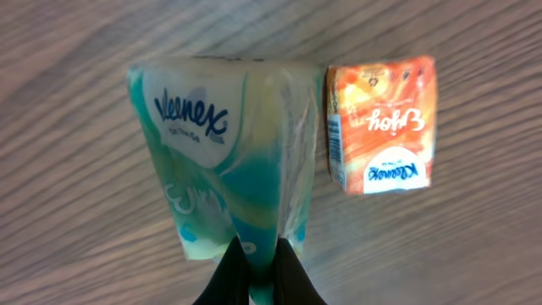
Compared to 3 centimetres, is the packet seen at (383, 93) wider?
yep
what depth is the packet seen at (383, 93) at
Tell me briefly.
Looks like 14.1 centimetres.
